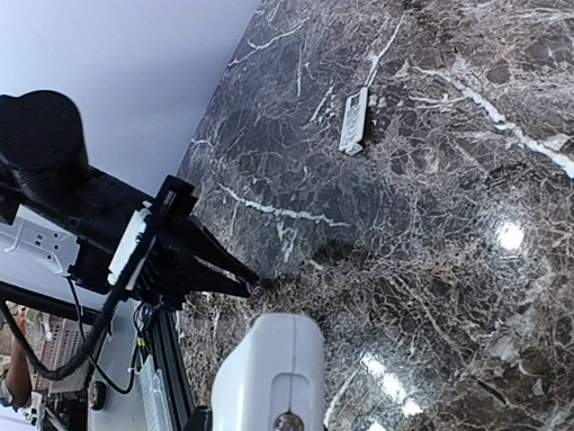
The distance from the surface at x=395, y=207 to the surface at x=382, y=389 is 4 inches.
Comparing how far the surface at x=485, y=232 and the surface at x=348, y=244 are from the camera, the nearer is the surface at x=485, y=232.
The camera sees the surface at x=395, y=207 at a depth of 9 inches.
By my estimate, the surface at x=106, y=9 is 24 inches from the camera.
Straight-line distance, the surface at x=106, y=9 to the surface at x=492, y=168: 28 inches.
